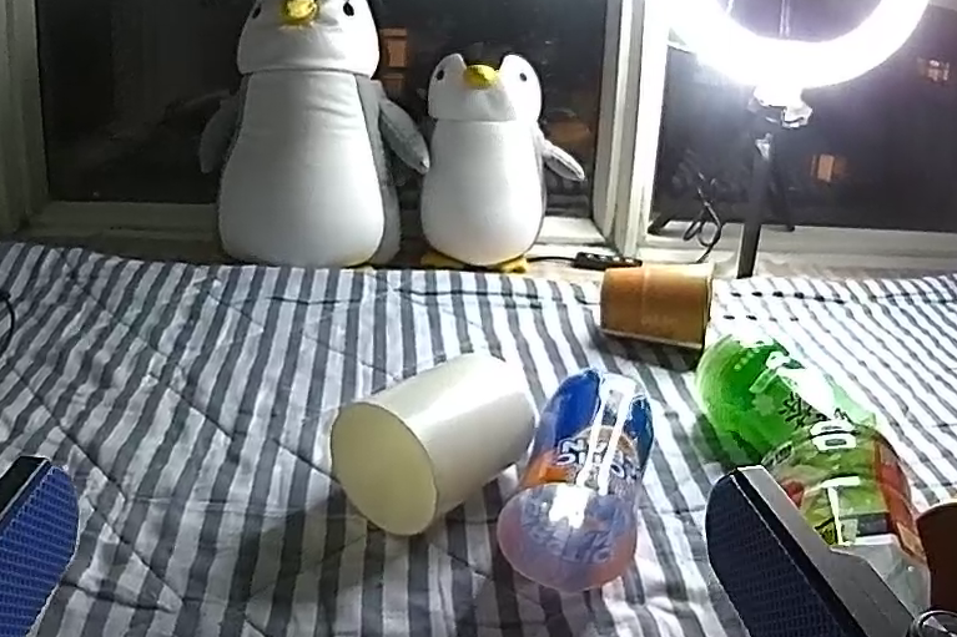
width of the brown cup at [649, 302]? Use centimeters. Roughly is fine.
6 centimeters
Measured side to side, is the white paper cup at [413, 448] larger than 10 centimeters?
no
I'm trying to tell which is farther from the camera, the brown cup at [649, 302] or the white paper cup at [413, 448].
the brown cup
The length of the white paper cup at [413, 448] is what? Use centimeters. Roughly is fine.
11 centimeters
